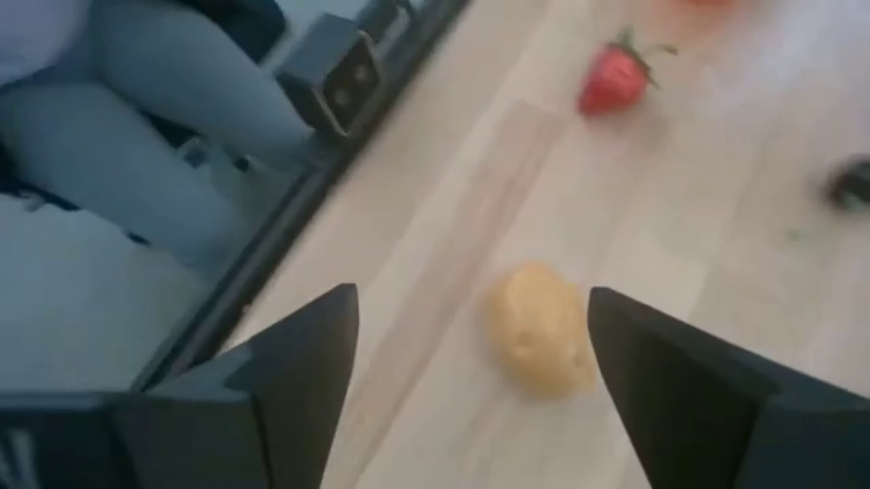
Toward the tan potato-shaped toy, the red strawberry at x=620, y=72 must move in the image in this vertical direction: down.
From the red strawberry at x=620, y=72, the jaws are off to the left as seen in the photo.
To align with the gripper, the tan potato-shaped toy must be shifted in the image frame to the left.
